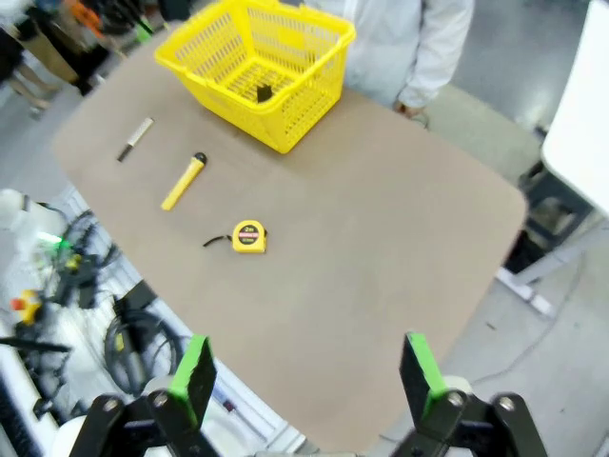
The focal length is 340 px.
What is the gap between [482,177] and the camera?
60.7 cm

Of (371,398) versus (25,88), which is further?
(25,88)

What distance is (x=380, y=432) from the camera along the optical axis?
485 mm

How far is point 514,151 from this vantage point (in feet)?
5.334

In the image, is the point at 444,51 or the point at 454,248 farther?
the point at 444,51

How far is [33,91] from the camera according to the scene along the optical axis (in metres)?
2.388

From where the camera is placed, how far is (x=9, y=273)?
0.886 m

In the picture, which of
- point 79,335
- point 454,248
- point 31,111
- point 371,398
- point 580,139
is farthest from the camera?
point 31,111

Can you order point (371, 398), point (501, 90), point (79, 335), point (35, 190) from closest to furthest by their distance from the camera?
point (371, 398) < point (79, 335) < point (501, 90) < point (35, 190)

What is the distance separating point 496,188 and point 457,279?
0.203 meters

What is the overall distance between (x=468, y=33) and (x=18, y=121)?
12.991 ft

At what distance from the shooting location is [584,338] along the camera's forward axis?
3.990 ft

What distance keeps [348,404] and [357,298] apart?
0.177 m

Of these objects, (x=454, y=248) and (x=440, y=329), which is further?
(x=454, y=248)

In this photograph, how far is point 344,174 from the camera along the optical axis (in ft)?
2.134

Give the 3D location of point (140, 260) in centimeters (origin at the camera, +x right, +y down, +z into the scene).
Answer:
(-33.7, 5.0, 65.6)

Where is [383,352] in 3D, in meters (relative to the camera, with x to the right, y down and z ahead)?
(0.127, 0.189, 0.530)

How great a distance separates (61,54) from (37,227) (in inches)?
78.99

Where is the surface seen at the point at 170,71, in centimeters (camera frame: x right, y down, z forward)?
(-37.8, -46.4, 85.3)

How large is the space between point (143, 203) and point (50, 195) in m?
1.830

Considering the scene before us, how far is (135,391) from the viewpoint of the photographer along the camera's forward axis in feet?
2.147

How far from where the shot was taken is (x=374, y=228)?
60.5cm

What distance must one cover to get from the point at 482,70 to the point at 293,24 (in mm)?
1800
